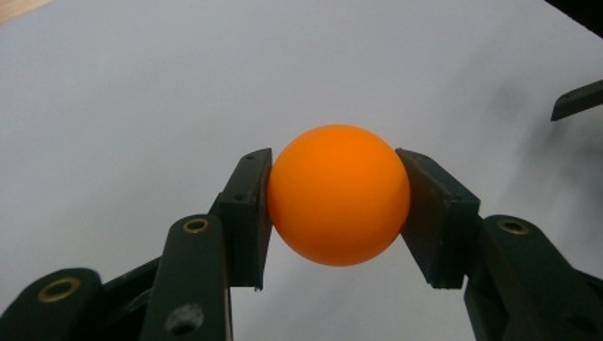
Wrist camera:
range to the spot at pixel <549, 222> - 10.1 in
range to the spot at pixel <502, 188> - 10.3 in
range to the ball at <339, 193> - 3.1 in
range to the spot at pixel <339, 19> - 11.8 in
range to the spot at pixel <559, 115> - 10.1 in
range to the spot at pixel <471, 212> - 2.8 in
